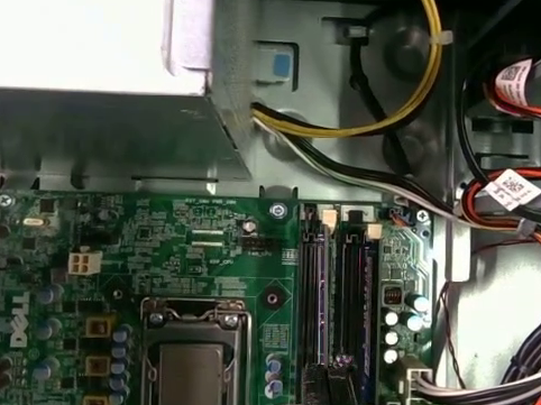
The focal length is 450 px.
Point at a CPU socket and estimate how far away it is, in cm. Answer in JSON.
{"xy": [196, 340], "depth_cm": 21.4}
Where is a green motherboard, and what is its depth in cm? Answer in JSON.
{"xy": [112, 320], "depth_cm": 21.6}
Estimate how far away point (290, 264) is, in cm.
22.3
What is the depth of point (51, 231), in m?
0.22
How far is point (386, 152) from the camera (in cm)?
23.8
